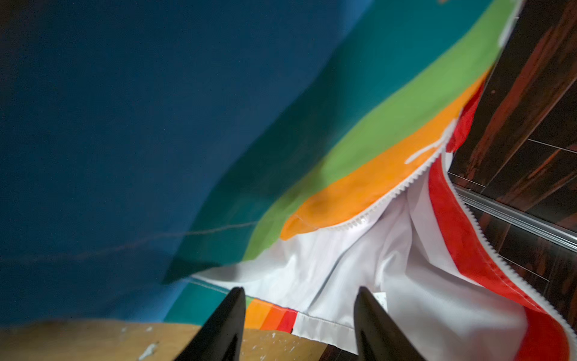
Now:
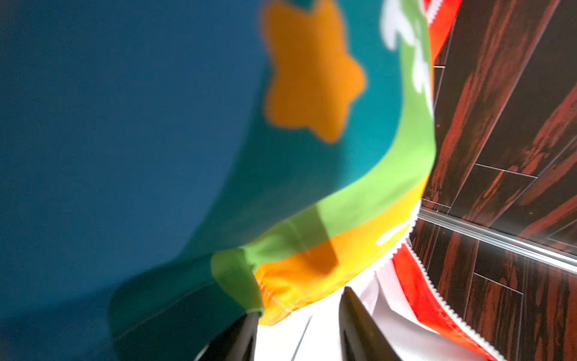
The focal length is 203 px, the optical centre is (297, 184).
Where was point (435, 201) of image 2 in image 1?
[470, 179]
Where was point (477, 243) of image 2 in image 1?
[507, 226]
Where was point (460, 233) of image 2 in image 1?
[491, 215]
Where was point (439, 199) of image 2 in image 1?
[474, 177]
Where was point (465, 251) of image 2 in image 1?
[493, 232]
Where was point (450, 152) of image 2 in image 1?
[500, 124]
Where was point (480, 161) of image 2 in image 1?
[534, 137]
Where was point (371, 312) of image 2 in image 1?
[401, 258]
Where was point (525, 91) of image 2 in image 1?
out of view
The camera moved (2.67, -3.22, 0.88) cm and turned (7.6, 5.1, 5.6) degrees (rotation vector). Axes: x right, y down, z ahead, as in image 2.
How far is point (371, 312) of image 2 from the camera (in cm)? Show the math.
In image 1: (401, 258)
Lens distortion: small, but non-square pixels can throw off triangulation
Depth by eye ~ 22.4 cm
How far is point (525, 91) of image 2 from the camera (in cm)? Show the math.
In image 1: out of view, so can't triangulate
Depth by eye ~ 35.0 cm
